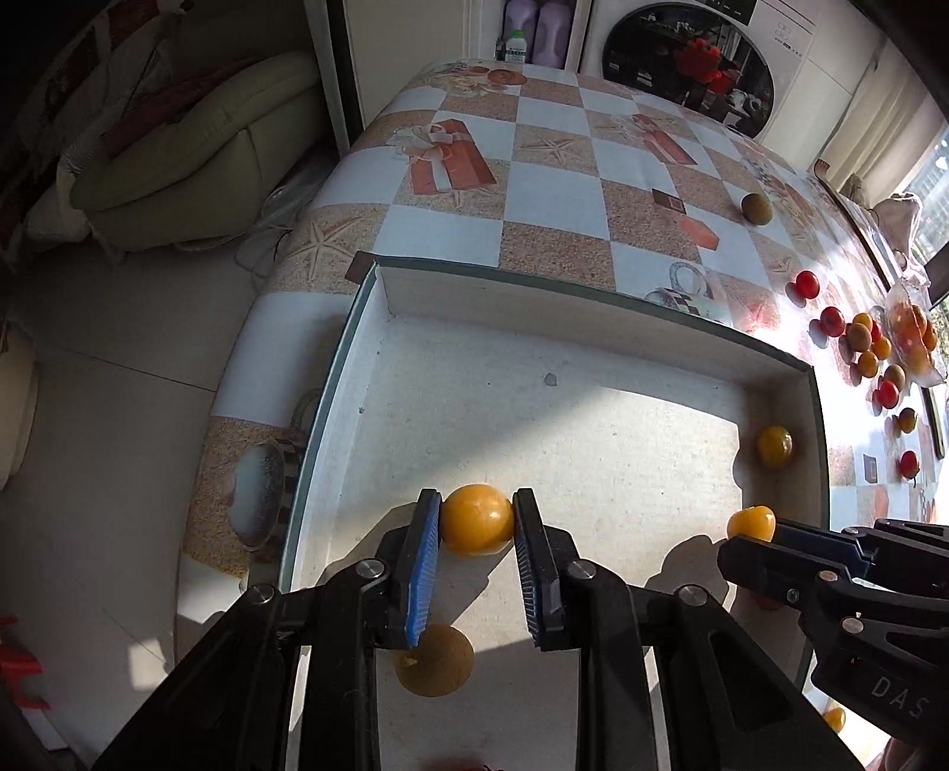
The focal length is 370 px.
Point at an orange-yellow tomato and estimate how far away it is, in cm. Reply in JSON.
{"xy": [475, 520], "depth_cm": 10.7}
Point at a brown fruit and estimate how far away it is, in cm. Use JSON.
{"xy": [436, 668], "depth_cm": 8.9}
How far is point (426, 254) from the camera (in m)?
0.170
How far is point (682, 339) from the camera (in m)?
0.137
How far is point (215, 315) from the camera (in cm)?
80.1
